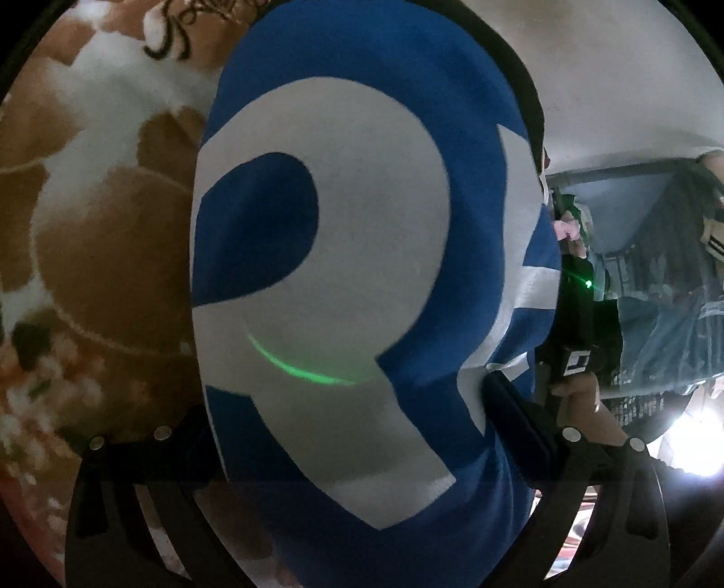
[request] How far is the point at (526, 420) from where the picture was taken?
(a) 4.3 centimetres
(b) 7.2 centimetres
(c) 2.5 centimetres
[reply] (b)
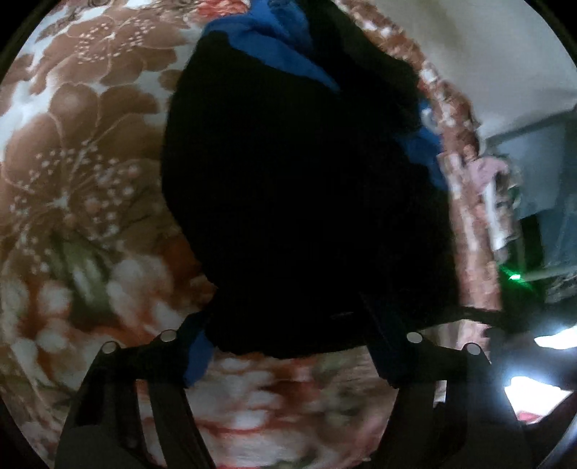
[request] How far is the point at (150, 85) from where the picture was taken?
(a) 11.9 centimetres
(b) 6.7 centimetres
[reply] (a)
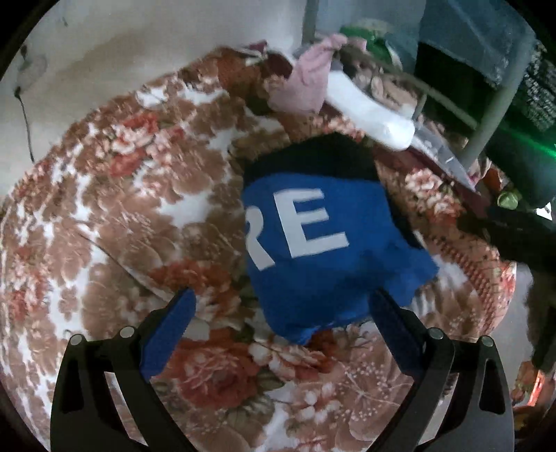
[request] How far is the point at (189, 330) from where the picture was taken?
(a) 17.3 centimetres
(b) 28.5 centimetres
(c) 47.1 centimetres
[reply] (b)
